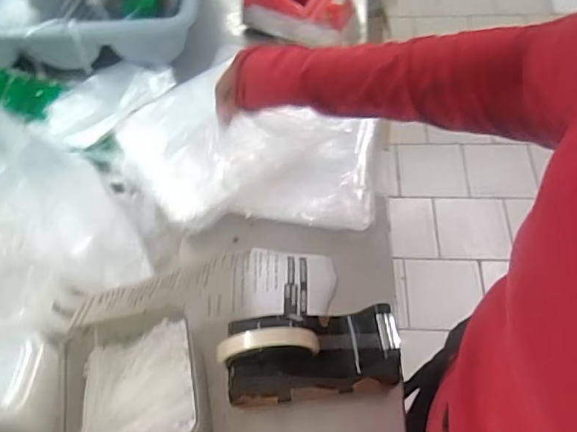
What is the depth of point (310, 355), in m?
0.453
